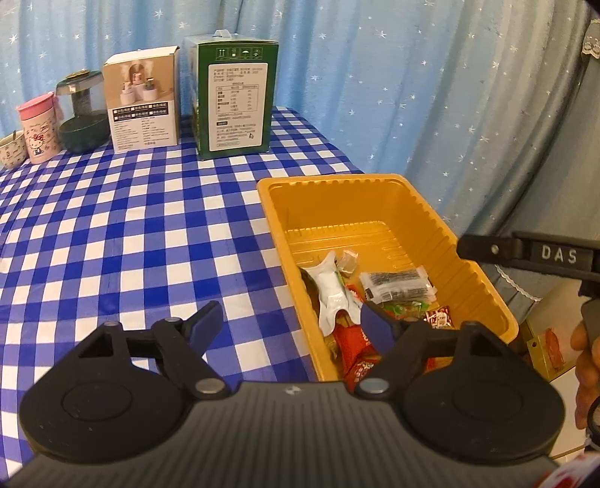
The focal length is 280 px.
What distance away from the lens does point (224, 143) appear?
1.462 feet

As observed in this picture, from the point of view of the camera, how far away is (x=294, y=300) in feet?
0.698

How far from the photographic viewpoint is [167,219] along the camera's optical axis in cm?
34.1

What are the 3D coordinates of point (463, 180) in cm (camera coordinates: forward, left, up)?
(89.1, -64.3, 21.3)

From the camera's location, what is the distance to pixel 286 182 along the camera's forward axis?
1.059 ft

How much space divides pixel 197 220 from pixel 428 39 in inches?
32.42

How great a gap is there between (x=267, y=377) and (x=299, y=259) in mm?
143

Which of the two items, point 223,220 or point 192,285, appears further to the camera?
point 223,220

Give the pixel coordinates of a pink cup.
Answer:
[39,127]

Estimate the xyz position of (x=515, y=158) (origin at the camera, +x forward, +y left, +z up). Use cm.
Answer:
(81.8, -89.0, 31.4)

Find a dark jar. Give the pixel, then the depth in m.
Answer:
(80,112), 0.406 m

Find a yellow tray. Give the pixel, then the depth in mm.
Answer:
[375,180], 360 mm

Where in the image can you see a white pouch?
(330, 289)

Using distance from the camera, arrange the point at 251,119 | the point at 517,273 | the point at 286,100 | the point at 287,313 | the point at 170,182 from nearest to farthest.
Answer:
the point at 287,313, the point at 170,182, the point at 251,119, the point at 286,100, the point at 517,273

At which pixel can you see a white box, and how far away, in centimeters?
(144,105), 41.0 centimeters

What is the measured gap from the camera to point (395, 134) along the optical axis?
856mm

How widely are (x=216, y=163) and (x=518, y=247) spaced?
0.436m

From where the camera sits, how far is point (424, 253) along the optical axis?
0.325 metres

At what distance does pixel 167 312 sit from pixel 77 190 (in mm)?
297

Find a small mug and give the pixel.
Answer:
[11, 151]

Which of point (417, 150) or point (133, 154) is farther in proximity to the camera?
point (417, 150)

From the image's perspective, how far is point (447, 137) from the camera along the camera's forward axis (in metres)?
0.805

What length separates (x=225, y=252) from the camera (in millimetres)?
319
